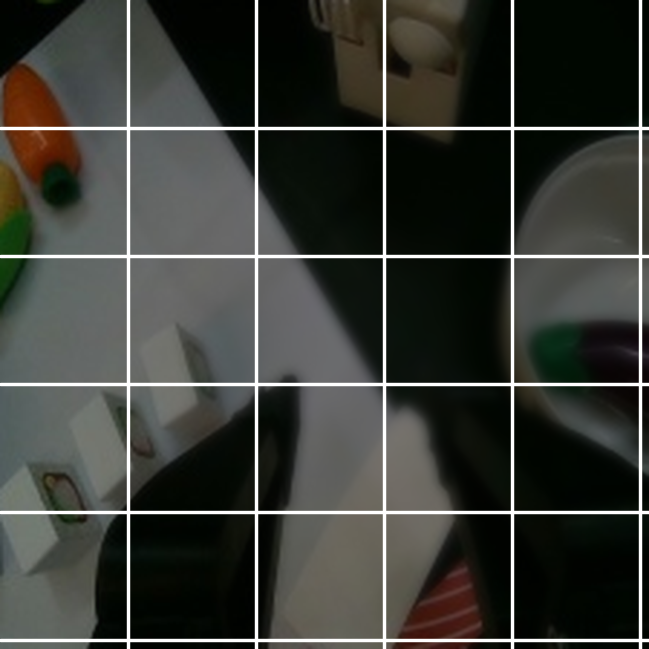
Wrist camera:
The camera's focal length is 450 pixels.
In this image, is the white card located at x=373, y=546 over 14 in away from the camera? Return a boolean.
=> False
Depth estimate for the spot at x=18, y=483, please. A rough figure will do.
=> 9 in
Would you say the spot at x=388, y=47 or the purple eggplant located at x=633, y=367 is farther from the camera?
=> The spot at x=388, y=47
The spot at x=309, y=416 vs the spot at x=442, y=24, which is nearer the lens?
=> The spot at x=442, y=24
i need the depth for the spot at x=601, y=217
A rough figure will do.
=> 9 in
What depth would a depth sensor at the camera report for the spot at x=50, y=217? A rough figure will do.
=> 12 in
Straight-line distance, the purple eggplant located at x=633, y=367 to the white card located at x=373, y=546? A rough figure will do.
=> 5 in
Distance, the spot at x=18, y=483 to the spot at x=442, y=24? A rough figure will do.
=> 10 in
